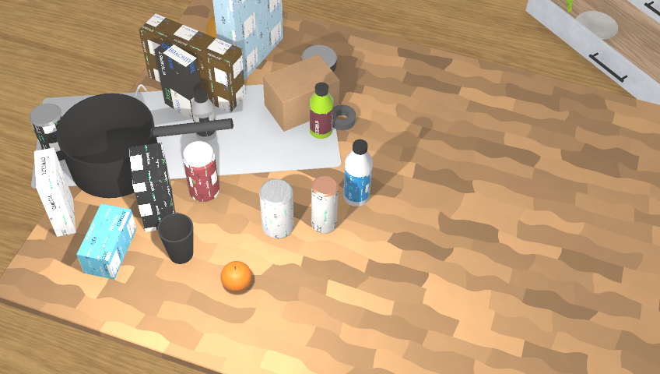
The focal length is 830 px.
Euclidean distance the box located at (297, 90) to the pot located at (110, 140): 0.43 m
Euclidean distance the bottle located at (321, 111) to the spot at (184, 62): 0.31 m
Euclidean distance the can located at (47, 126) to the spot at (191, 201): 0.34 m
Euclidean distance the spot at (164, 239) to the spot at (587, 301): 0.83 m
